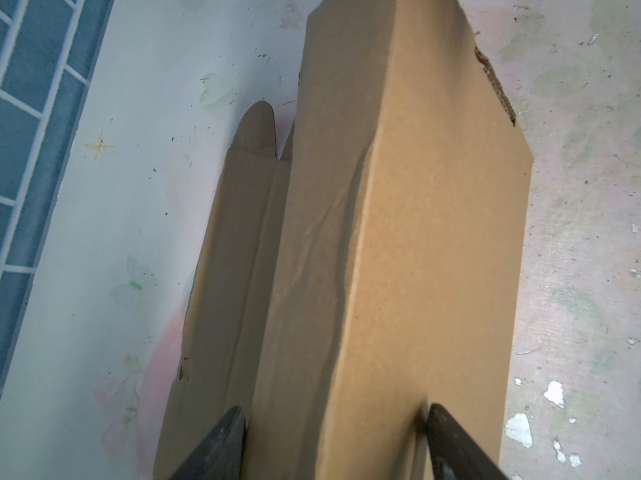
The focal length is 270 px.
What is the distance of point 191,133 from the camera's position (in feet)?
0.95

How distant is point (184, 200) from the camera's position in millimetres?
275

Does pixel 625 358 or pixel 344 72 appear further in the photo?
pixel 625 358

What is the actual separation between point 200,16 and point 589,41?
369mm

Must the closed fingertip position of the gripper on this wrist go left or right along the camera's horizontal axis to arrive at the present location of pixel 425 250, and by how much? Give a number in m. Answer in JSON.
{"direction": "right", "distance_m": 0.033}

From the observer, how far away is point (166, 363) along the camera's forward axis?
0.803ft

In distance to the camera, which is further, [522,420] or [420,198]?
[522,420]

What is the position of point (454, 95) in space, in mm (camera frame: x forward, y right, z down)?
(108, 53, -52)

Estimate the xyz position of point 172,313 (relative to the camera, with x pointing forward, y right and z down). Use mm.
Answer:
(253, -136, 64)

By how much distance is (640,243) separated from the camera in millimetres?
189

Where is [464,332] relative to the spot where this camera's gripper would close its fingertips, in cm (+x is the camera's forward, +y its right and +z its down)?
(2.3, 6.0, -2.0)

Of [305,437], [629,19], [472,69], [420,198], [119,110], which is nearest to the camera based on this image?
[305,437]

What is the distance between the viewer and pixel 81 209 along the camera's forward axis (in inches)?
11.73

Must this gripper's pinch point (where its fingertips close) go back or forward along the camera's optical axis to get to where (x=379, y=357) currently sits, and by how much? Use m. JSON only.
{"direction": "back", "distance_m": 0.017}

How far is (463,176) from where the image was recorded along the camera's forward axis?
4.44 inches

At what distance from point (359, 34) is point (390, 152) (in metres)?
0.04

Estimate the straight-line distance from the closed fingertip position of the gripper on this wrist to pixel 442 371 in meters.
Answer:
0.04

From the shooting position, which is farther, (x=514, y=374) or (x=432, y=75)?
(x=514, y=374)

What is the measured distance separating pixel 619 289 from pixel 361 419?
0.789 feet

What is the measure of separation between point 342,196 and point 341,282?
0.02m

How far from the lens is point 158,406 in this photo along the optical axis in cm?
23.8

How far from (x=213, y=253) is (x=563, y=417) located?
12.02 inches

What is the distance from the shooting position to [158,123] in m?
0.30

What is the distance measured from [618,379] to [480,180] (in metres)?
0.19

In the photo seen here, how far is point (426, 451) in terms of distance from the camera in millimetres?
85

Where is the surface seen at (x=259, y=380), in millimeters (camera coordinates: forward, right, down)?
(80, -18, 40)

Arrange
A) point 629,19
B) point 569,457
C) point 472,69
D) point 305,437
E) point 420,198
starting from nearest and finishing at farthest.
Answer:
1. point 305,437
2. point 420,198
3. point 472,69
4. point 569,457
5. point 629,19
